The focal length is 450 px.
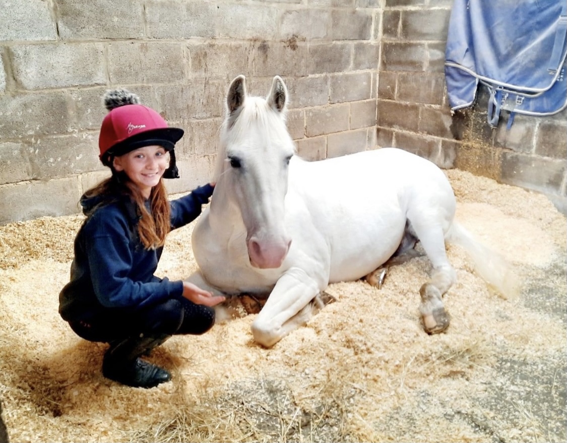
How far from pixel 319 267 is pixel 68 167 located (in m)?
2.02

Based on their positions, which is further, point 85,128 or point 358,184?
point 85,128

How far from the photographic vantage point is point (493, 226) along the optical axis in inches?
135

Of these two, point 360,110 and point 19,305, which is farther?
point 360,110

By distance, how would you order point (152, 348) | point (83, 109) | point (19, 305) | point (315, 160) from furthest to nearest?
1. point (315, 160)
2. point (83, 109)
3. point (19, 305)
4. point (152, 348)

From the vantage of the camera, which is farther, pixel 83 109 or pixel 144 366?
pixel 83 109

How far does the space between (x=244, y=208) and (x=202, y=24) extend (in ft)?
7.53

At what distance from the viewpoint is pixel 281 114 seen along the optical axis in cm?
180

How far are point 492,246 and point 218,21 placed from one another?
263cm

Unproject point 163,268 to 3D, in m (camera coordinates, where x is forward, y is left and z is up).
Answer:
(2.69, 0.72, -0.28)

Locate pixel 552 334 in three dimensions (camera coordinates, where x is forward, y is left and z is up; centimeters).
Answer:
(206, -124, -52)

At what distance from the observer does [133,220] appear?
151cm

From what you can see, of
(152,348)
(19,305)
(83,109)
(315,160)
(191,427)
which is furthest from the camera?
(315,160)

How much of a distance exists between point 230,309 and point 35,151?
186 cm

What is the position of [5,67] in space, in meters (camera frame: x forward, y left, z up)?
(2.77, 1.72, 0.95)

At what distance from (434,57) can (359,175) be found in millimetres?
2358

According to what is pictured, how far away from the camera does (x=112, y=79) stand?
10.3 feet

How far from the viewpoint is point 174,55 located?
335 cm

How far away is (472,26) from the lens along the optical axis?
3.79 metres

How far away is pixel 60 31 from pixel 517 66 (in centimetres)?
339

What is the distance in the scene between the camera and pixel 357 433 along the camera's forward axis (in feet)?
4.93

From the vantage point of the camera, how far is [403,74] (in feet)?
14.9

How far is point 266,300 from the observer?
7.11 feet
